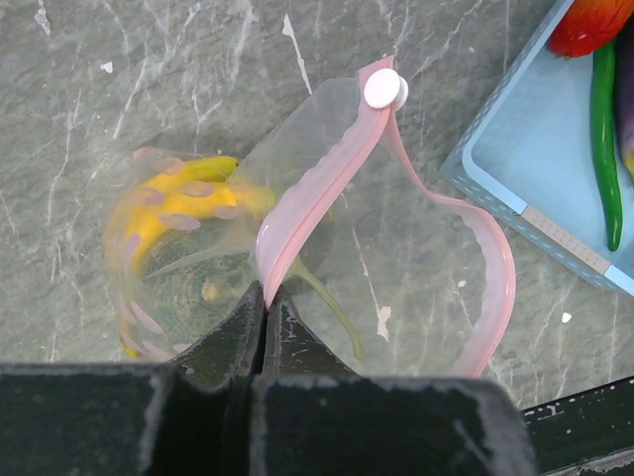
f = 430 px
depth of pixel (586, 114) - 16.8 inches
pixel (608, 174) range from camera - 16.3 inches
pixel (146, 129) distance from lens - 15.7 inches
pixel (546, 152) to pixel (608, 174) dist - 2.3 inches
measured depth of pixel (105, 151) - 15.6 inches
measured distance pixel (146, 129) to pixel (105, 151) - 1.7 inches
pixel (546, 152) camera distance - 16.6 inches
